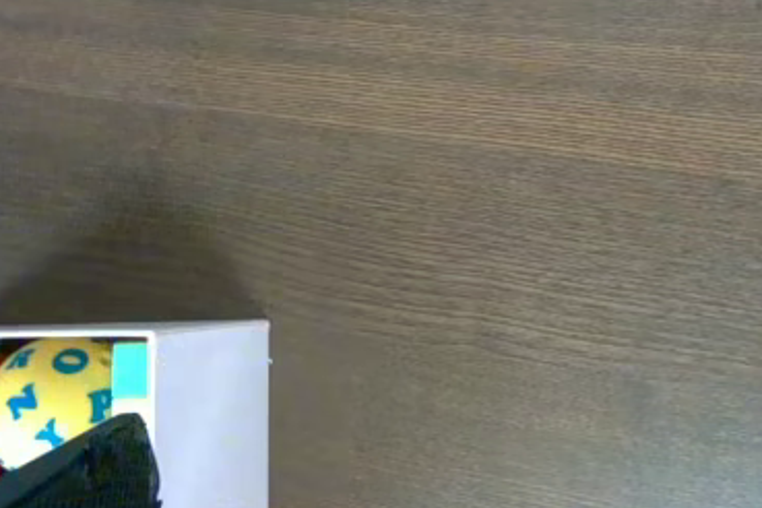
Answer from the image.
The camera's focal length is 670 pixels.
> The yellow ball, left of the hand or right of it?
left
> gripper pushed 30 centimeters where it points... still short of the yellow ball?
no
